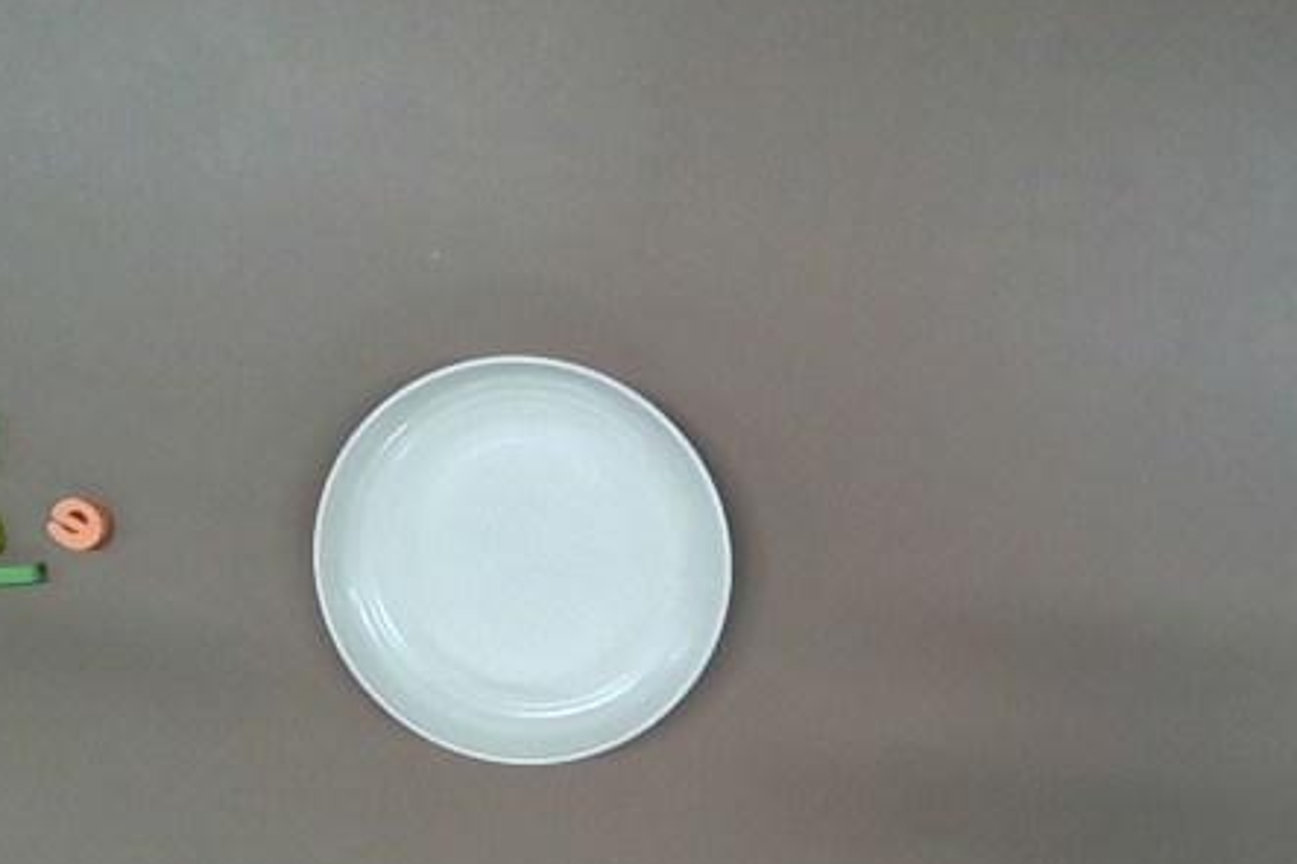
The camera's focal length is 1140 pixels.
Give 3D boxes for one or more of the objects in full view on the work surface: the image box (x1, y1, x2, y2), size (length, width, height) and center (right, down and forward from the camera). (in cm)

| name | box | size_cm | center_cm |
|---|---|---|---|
| white plate | [313, 357, 732, 764] | [19.5, 19.5, 1.8] | [-6.0, 6.5, 55.5] |

